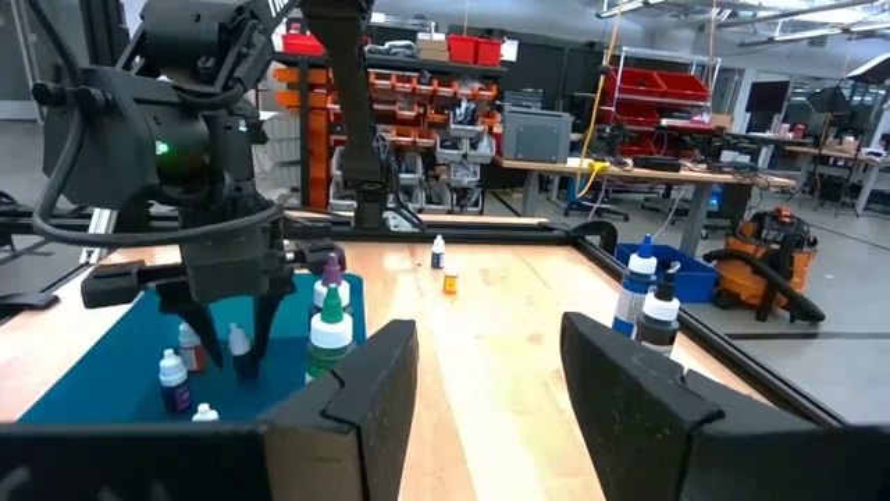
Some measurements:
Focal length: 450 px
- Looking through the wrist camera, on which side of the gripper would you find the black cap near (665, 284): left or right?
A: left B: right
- B: right
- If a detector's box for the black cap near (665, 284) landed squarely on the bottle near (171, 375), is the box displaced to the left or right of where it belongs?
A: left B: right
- A: left
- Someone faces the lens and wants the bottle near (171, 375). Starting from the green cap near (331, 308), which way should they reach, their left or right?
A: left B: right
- B: right
